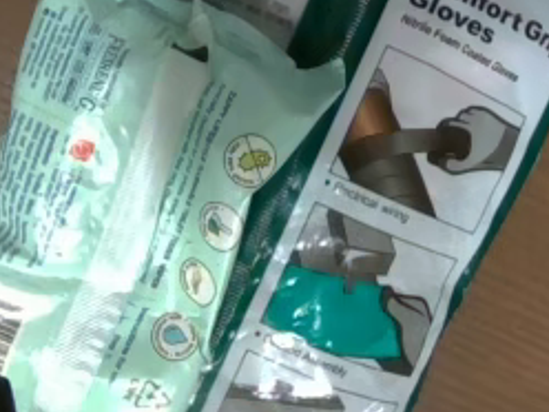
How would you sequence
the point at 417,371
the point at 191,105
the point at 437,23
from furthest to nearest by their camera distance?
the point at 417,371
the point at 437,23
the point at 191,105

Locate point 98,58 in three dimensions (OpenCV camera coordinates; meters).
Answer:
(-0.042, -0.035, 0.171)

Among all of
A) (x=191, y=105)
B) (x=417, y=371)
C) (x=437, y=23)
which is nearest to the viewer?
(x=191, y=105)

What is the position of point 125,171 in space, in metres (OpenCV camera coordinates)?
(-0.036, -0.009, 0.177)

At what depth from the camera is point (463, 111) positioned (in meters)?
0.202

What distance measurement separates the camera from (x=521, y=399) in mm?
239

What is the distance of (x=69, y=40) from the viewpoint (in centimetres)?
17.1

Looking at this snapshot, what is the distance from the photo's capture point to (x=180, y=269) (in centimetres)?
18.8

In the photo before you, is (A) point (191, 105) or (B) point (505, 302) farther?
(B) point (505, 302)

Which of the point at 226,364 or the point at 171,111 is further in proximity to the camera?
the point at 226,364

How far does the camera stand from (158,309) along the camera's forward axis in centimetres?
19.2

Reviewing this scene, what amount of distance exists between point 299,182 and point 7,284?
80mm

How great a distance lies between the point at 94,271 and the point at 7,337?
29 millimetres

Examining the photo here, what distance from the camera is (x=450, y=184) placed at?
0.678 feet

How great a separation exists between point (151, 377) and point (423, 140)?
0.324ft

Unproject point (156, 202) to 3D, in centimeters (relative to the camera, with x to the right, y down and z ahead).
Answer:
(-2.9, -0.1, 18.0)

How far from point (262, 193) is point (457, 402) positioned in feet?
0.326

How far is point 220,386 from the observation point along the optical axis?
213 mm

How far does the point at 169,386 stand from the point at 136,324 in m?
0.020

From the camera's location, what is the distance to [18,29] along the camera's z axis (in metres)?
0.203

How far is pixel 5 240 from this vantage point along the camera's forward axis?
0.183m

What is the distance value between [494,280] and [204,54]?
0.120m

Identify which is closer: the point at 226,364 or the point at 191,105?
the point at 191,105
